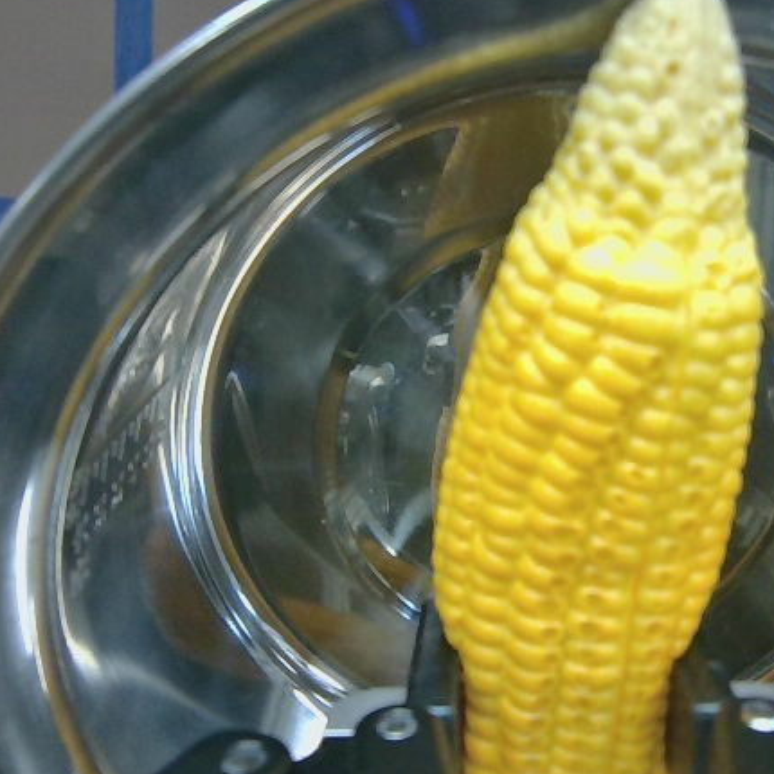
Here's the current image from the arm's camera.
Shift needed to aim at the corn at (600, 432), excluding any forward motion, in centimeters? A rough figure will do.
Answer: 0 to the right, 5 up
